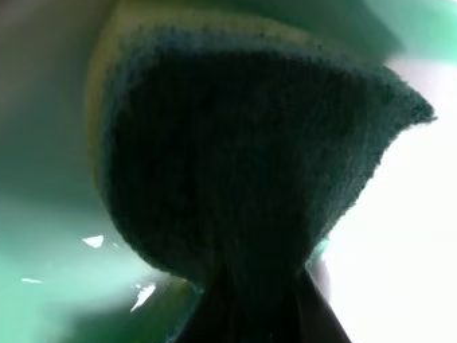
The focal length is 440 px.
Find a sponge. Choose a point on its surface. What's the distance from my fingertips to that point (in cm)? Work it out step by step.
Where the fingertips would meet: at (258, 284), depth ≈ 9.5 cm
Sponge: at (246, 121), depth ≈ 8.7 cm
Forward = object depth - fingertip depth = 8.7 - 9.5 = -0.8 cm
Right of the fingertips ≈ -0.2 cm
Down from the fingertips ≈ -3.5 cm
Distance = sqrt(forward^2 + right^2 + down^2) = sqrt((-0.8)^2 + (-0.2)^2 + (-3.5)^2) = 3.6 cm
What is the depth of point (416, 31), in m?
0.103
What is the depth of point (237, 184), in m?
0.085
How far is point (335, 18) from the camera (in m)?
0.097
